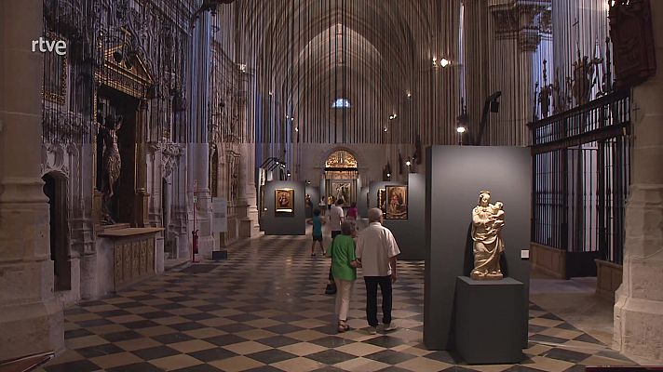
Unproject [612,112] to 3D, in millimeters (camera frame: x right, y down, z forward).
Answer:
(4498, -1186, 9219)

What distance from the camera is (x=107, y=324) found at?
7.47 metres

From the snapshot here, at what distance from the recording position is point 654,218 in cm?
606

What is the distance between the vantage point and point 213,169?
786 inches

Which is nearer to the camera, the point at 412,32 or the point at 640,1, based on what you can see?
the point at 640,1

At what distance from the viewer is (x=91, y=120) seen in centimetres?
970

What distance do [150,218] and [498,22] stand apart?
31.3 feet

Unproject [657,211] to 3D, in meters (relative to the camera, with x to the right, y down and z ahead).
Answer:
(3.43, 0.27, 6.05)

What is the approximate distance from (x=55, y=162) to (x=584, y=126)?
9.04 metres

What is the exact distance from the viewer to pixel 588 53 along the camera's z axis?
1269 centimetres

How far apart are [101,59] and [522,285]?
26.6 feet

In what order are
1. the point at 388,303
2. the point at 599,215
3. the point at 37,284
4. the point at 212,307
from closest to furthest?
1. the point at 37,284
2. the point at 388,303
3. the point at 212,307
4. the point at 599,215

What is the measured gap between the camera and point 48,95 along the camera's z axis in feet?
27.8

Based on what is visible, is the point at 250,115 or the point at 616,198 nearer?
the point at 616,198

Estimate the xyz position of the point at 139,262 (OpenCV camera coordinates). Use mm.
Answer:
(-3744, 1496, 11203)

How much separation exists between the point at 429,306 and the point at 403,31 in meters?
30.4

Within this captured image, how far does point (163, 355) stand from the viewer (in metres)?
5.96

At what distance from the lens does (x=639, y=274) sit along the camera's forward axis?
604cm

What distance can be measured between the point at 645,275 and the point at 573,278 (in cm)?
576

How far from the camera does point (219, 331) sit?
7066mm

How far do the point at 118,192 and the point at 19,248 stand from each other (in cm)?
663

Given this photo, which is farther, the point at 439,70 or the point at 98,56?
the point at 439,70

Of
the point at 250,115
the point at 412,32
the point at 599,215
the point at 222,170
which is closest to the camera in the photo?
the point at 599,215
